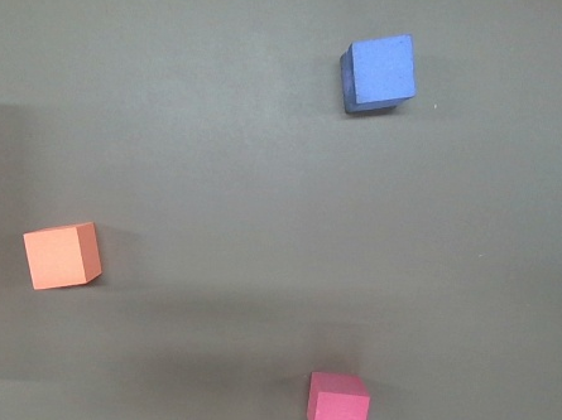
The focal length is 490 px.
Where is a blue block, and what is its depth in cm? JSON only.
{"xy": [376, 66], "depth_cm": 47.7}
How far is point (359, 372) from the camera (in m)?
0.60
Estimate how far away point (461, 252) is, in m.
0.57
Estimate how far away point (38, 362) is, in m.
0.61
